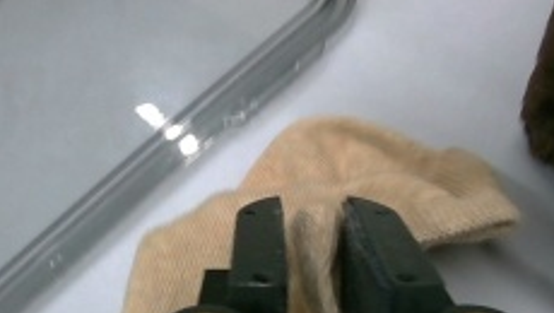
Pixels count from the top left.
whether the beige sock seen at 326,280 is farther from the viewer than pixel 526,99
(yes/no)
no
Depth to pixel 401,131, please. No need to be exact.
0.16 m
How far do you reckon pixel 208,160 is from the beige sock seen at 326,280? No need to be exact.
0.07 m
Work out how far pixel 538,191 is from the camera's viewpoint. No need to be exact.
0.14 m
